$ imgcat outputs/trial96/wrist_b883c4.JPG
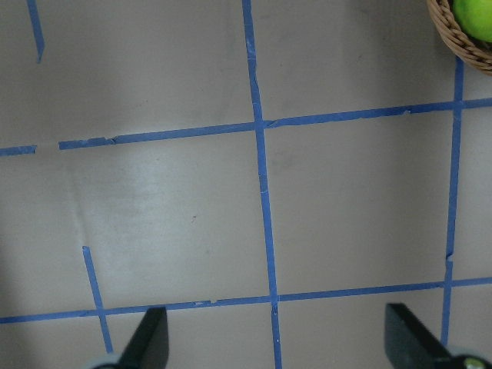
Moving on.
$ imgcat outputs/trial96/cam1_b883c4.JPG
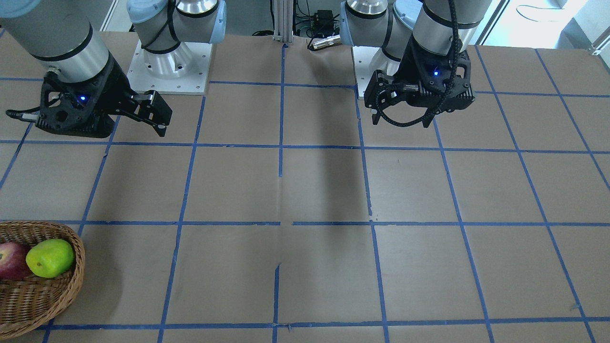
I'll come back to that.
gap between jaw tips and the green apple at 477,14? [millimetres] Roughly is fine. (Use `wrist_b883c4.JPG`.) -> 343
